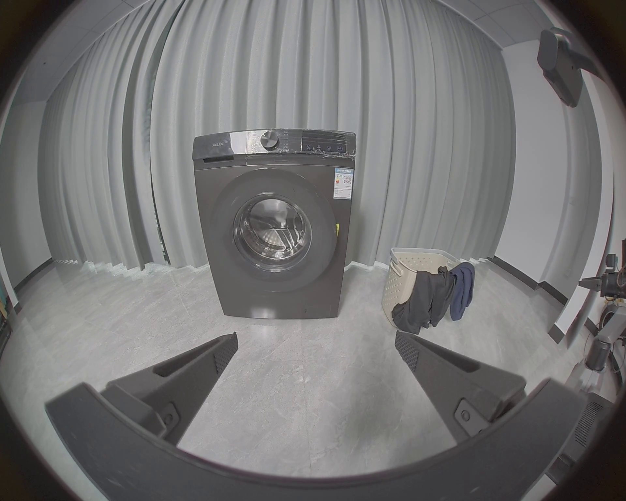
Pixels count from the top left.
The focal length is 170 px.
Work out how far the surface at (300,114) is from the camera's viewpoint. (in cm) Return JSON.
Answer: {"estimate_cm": 89.4}
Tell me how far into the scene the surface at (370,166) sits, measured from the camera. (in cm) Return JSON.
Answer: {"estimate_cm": 110.5}
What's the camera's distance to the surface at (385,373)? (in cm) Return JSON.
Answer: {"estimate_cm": 55.7}
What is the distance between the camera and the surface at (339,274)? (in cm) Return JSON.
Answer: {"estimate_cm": 72.8}
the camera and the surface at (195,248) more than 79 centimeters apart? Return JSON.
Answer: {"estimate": true}
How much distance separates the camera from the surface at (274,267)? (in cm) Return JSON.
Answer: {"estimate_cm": 69.7}
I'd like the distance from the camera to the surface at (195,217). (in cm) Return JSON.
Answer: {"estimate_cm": 111.4}
